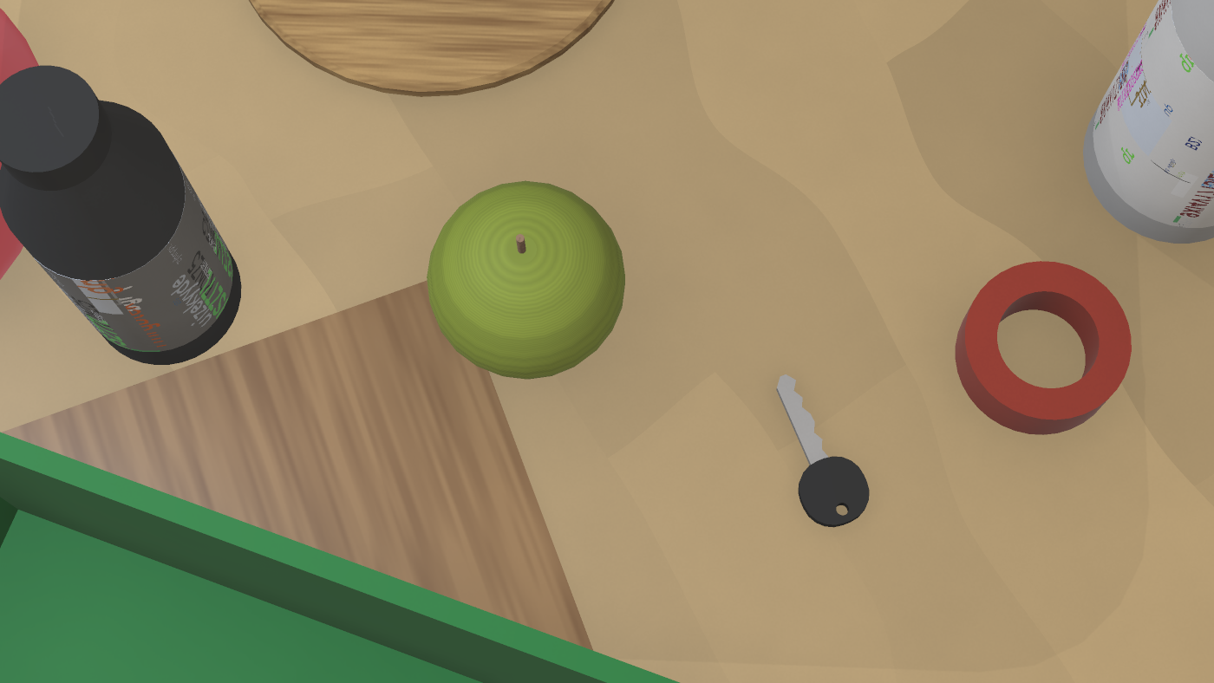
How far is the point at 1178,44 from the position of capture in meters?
0.542

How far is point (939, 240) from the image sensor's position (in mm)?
640

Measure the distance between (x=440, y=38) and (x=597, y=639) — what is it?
8.22 inches

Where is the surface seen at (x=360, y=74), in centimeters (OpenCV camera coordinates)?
(-8.3, -9.0, 65.1)

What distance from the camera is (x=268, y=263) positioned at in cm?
64.0

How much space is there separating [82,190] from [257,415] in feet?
0.424

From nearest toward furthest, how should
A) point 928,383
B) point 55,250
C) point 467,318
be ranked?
1. point 55,250
2. point 467,318
3. point 928,383

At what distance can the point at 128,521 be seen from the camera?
52.8 cm

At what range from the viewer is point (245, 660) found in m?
0.598

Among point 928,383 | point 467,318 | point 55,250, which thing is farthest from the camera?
point 928,383

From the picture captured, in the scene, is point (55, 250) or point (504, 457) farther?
point (504, 457)

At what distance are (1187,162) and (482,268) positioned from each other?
21.4 cm

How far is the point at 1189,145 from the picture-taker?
572 millimetres

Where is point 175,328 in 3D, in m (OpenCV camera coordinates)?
(-0.134, -0.004, 0.601)

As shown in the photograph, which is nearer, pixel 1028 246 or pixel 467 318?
pixel 467 318

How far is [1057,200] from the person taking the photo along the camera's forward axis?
2.112ft

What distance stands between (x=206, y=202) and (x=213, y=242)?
0.056m

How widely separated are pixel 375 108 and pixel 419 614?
8.94 inches

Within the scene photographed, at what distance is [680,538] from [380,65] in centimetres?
18.9

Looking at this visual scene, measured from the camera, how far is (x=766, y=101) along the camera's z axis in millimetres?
655

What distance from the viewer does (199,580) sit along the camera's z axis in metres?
0.605

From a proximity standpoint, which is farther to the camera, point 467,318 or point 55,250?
point 467,318

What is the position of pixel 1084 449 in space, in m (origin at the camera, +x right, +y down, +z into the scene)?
(0.152, 0.034, 0.619)
